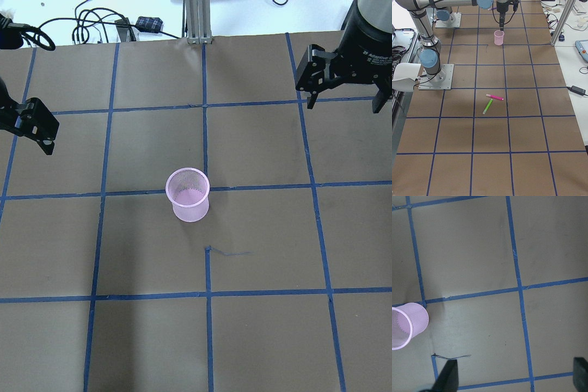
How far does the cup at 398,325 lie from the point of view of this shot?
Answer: The cup at 398,325 has a depth from the camera of 454 mm.
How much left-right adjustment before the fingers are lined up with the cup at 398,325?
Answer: Seen from the wrist camera, the cup at 398,325 is offset from the fingertips by 258 mm left.
